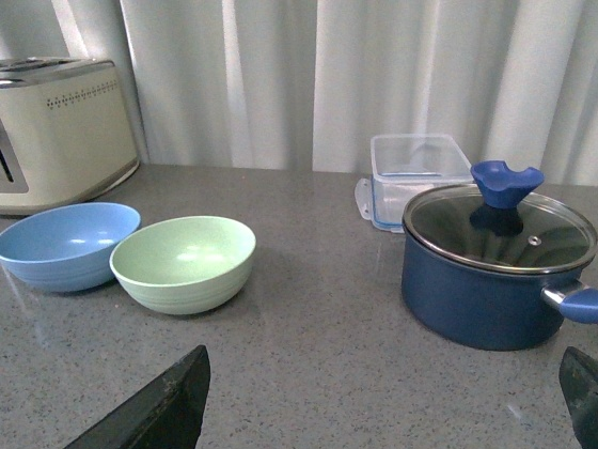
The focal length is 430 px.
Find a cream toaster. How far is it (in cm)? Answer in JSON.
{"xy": [67, 144], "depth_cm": 57.9}
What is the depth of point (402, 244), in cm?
53.6
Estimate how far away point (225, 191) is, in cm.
68.0
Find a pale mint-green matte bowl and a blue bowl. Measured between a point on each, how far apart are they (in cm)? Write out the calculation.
Pale mint-green matte bowl: pixel (182, 266), depth ≈ 46.5 cm
Blue bowl: pixel (58, 250), depth ≈ 47.9 cm
Gap across the image ≈ 14.8 cm
Depth gap = 47.9 − 46.5 = 1.4 cm
Total distance = √(gap across the image² + depth gap²) = √(14.8² + 1.4²) = 14.9 cm
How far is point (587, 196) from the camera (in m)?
0.678
